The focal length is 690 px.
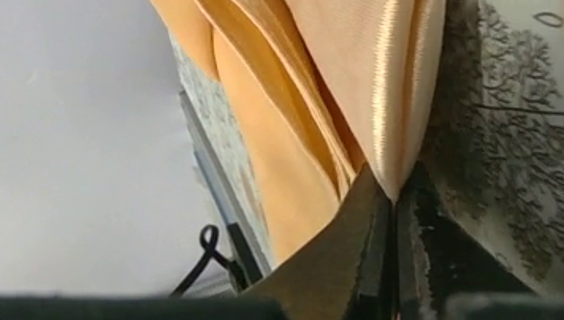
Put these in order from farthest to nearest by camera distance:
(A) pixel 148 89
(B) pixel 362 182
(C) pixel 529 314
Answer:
(A) pixel 148 89 > (B) pixel 362 182 > (C) pixel 529 314

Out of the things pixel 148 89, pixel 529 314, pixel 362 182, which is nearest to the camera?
pixel 529 314

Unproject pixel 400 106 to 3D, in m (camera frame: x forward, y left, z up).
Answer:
(0.123, -0.022, 0.010)

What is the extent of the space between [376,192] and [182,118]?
690mm

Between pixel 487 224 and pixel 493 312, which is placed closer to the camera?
pixel 493 312

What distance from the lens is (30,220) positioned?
80.1 cm

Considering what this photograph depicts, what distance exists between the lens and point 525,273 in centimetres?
12.6

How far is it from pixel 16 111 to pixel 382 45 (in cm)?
66.6

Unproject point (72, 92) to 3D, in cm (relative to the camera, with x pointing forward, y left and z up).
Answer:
(73.2, 20.7, 7.0)

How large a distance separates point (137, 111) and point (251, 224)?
300 mm

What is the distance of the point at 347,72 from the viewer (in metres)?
0.13

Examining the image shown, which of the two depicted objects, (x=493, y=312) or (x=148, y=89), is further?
(x=148, y=89)

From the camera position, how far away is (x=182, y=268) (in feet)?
3.03

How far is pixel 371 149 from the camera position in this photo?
0.420ft

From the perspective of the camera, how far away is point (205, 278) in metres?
0.90

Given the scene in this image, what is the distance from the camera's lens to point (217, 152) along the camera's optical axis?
0.58 metres

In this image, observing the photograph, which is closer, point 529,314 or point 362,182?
point 529,314

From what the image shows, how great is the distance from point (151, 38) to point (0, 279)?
32.2 centimetres

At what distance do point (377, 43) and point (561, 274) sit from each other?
2.01 inches

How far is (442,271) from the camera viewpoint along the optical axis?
8.4 centimetres

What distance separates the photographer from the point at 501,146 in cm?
11.8

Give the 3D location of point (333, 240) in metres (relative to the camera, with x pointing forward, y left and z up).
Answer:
(0.098, -0.008, -0.011)

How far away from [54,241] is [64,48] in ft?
0.78
